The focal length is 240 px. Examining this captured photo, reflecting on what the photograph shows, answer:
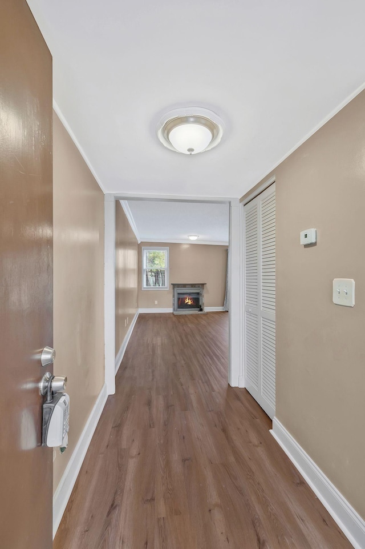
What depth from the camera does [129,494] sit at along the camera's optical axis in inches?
55.6

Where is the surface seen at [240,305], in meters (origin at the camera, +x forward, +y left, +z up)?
(2.72, -0.66, -0.36)

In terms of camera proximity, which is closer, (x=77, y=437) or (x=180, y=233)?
(x=77, y=437)

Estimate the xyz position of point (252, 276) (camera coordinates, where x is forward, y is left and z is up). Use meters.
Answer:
(2.50, -0.73, -0.02)

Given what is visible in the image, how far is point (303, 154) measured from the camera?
5.14 ft

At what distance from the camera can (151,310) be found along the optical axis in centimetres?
799

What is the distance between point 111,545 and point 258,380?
1.66 metres

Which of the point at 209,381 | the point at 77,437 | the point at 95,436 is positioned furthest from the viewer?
the point at 209,381

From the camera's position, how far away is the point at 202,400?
2457mm

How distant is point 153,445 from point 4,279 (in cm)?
183

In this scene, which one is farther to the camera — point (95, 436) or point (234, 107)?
point (95, 436)

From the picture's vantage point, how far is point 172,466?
1617 millimetres

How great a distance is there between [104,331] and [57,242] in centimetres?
147

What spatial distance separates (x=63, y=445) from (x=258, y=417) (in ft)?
6.24

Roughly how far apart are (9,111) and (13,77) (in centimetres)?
10

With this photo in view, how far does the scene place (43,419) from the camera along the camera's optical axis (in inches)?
28.2

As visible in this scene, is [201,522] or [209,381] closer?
[201,522]

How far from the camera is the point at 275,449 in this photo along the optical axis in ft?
5.83

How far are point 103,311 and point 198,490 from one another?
5.50 feet

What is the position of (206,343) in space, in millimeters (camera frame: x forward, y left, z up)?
(4590, -454, -1311)

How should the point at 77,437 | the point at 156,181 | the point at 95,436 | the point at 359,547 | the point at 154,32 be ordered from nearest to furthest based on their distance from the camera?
the point at 154,32, the point at 359,547, the point at 77,437, the point at 95,436, the point at 156,181

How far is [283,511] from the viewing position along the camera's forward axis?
1.32 metres

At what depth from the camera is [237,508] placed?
1337mm
